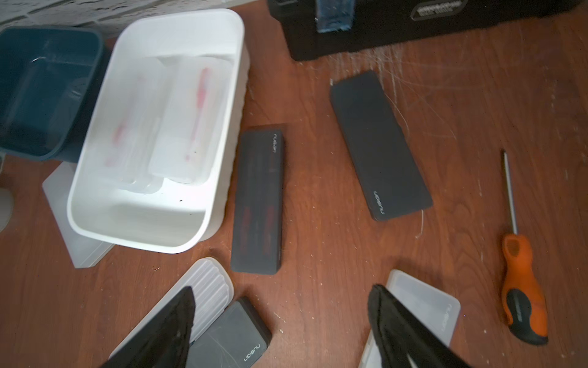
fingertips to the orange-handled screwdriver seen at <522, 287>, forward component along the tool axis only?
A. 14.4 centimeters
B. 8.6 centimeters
B

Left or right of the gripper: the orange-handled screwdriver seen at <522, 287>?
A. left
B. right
B

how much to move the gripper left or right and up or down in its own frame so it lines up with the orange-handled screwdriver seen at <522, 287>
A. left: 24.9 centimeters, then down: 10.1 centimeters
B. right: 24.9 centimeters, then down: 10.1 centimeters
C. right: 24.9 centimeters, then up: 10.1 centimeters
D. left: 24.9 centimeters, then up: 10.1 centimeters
B

